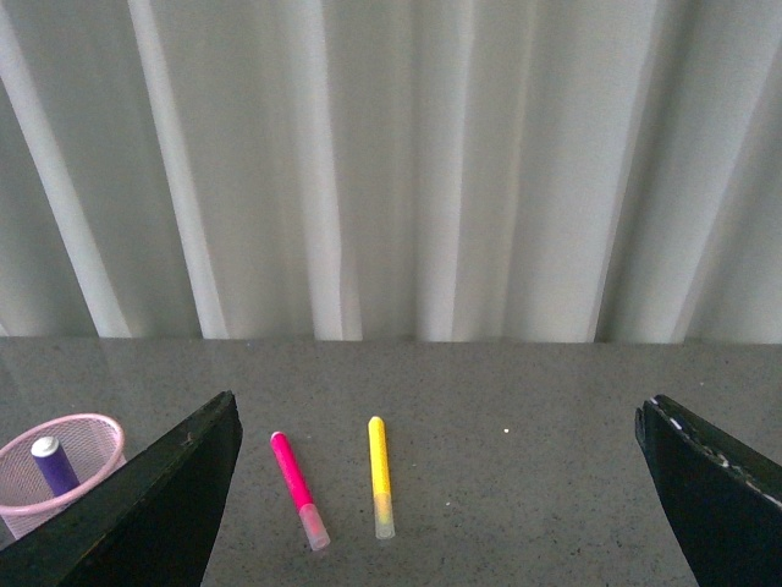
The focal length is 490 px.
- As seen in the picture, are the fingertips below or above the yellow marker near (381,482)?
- above
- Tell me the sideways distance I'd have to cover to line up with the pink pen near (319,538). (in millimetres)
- left by 66 millimetres
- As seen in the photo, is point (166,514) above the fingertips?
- no
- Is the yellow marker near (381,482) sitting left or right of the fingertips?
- left
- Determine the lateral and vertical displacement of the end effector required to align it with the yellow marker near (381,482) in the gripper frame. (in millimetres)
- left by 17 millimetres, down by 283 millimetres
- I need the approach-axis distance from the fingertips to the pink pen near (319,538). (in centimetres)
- 16.3 centimetres
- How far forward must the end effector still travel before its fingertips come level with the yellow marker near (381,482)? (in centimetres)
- 21.3 centimetres
